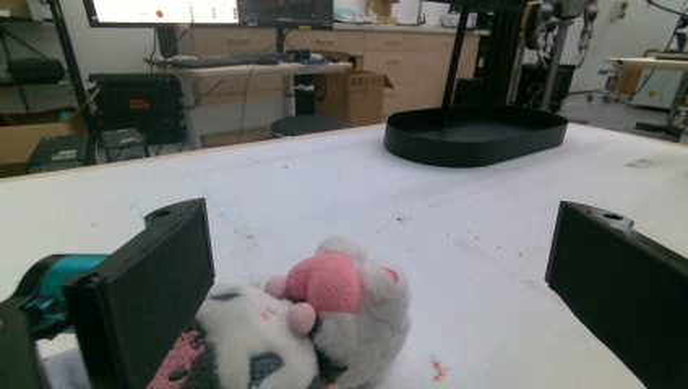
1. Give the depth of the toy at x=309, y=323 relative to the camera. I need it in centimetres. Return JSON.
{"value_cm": 11.5}
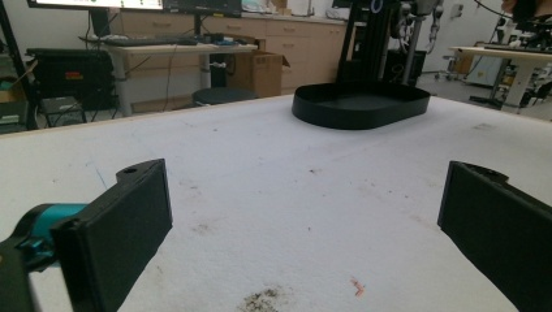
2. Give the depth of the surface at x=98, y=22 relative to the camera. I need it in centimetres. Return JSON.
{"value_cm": 146.7}
